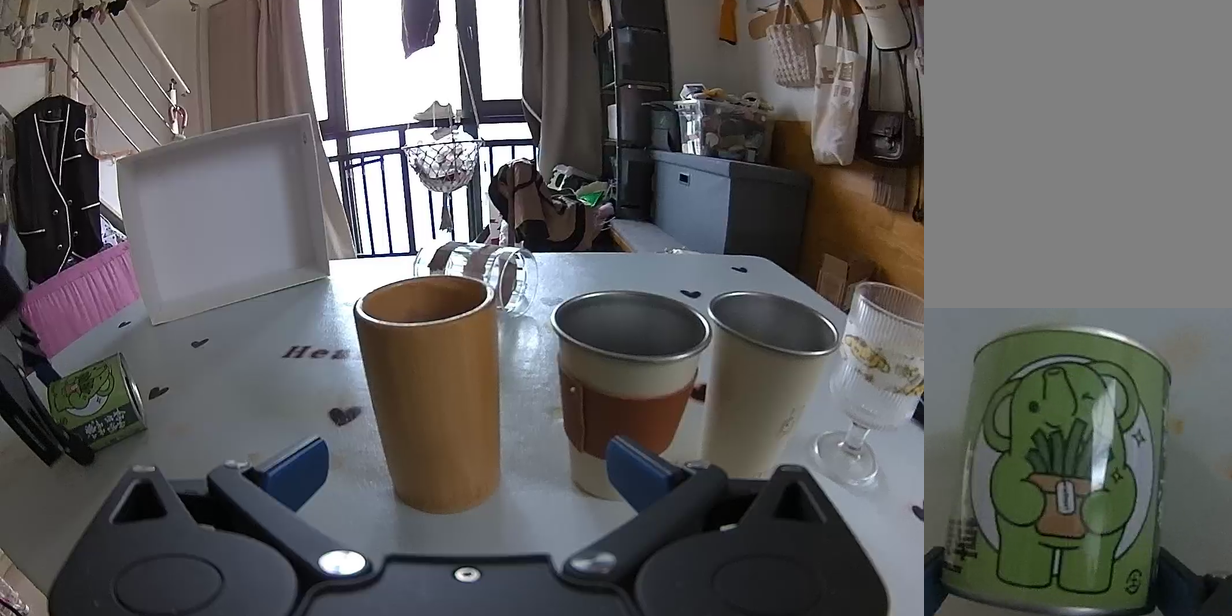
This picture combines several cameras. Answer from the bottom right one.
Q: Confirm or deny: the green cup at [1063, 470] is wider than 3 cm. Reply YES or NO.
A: YES
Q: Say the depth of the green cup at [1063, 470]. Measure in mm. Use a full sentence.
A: The distance between the lens and the green cup at [1063, 470] is 95 mm.
